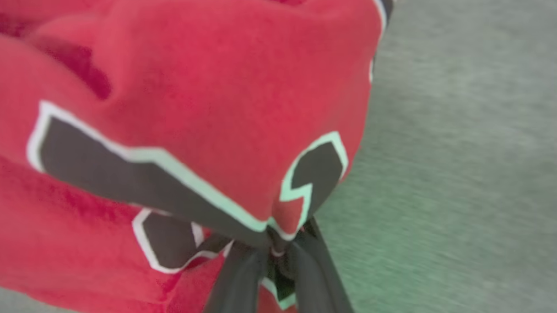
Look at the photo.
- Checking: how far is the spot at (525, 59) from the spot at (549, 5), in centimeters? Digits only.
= 2.6
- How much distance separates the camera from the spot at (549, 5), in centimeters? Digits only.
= 11.5
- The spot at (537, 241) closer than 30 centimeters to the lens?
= Yes
